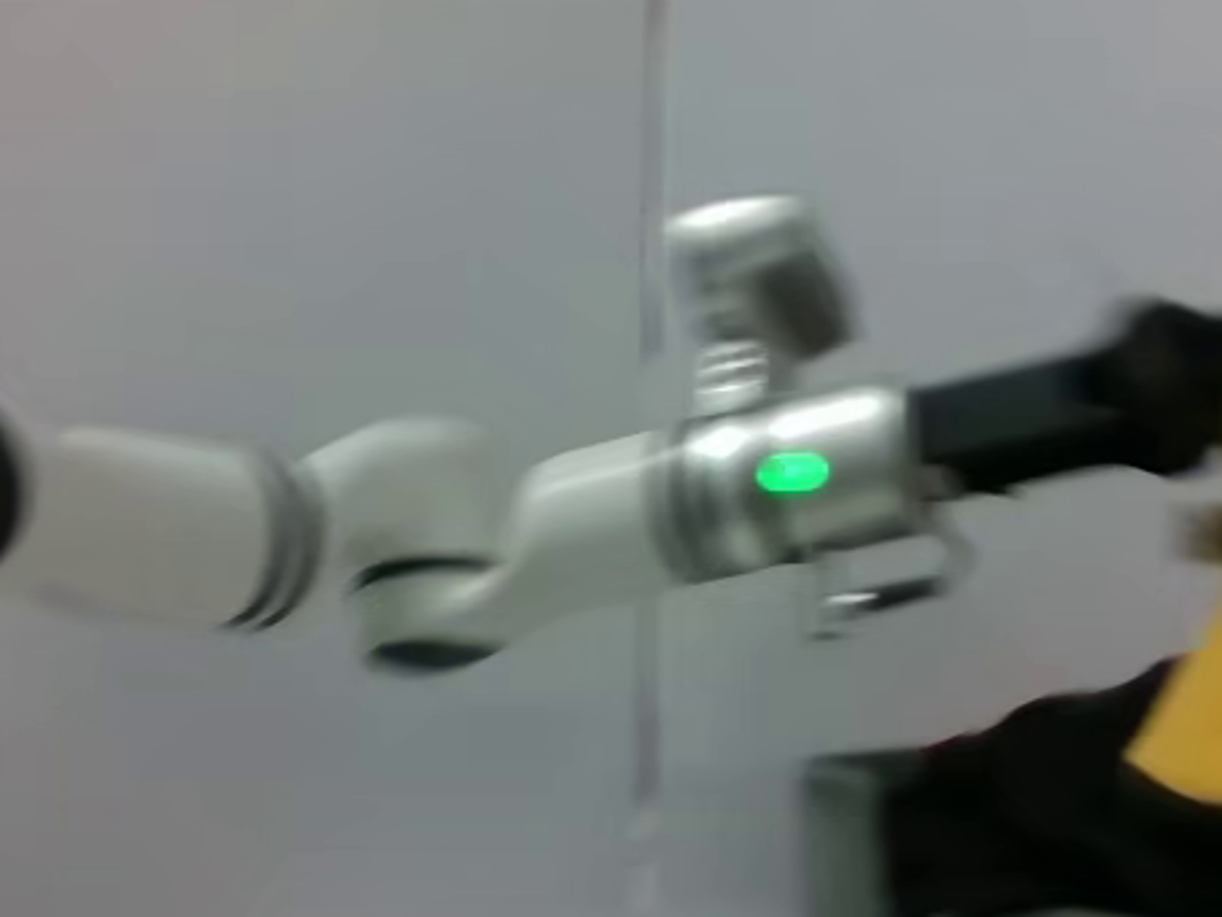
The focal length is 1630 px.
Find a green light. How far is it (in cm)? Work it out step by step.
Pixel: (786, 470)
Endpoints: (756, 471), (829, 471)
Span in the image = 829 − 756 = 73 px
True span ≈ 2.4 cm
Distance from the camera = focal length × true span / span in the image = 1630 × 2.4 / 73 = 53.6 cm
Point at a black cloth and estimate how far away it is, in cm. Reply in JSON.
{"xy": [1021, 818], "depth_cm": 59.1}
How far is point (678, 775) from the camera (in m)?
0.852
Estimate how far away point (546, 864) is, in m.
0.843
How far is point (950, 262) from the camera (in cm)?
86.2
